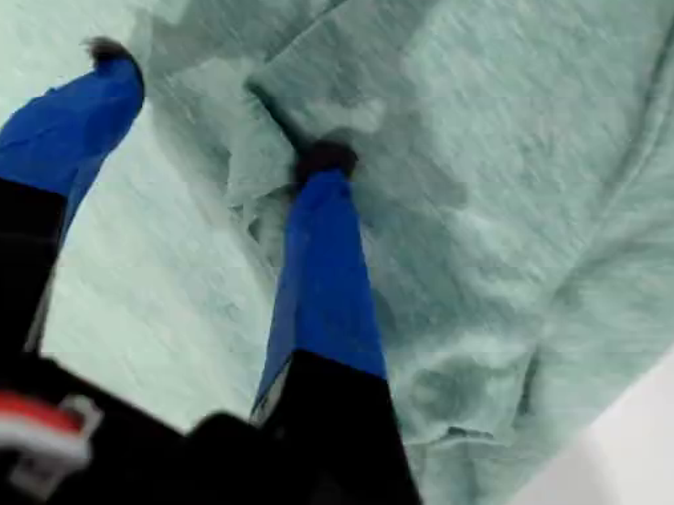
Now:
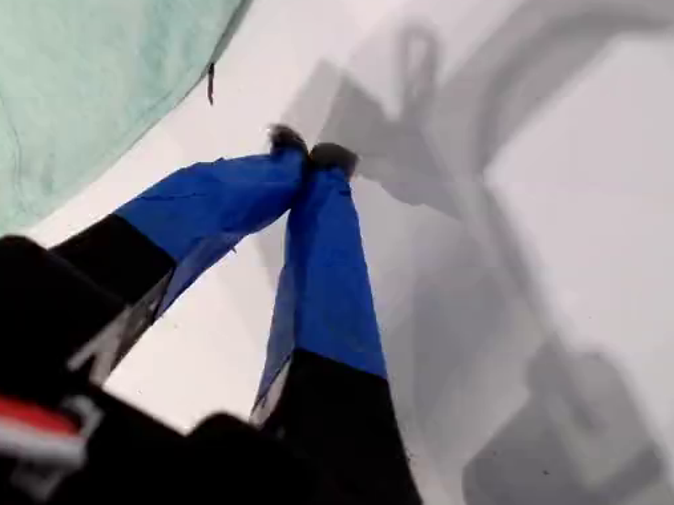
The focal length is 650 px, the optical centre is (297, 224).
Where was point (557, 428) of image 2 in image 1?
out of view
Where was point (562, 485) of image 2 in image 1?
out of view
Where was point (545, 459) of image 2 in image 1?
out of view
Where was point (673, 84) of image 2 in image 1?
out of view
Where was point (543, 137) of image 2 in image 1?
out of view
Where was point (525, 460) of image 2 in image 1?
out of view
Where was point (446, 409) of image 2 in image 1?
out of view
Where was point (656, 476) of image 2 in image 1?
out of view
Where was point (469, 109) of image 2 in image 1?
out of view
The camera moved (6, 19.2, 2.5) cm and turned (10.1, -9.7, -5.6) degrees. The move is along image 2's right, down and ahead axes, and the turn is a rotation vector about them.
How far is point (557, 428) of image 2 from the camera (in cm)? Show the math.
Match in image 1: out of view, so can't triangulate
Estimated depth ≈ 15.1 cm
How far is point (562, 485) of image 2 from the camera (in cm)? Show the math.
Match in image 1: out of view, so can't triangulate
Estimated depth ≈ 15.3 cm
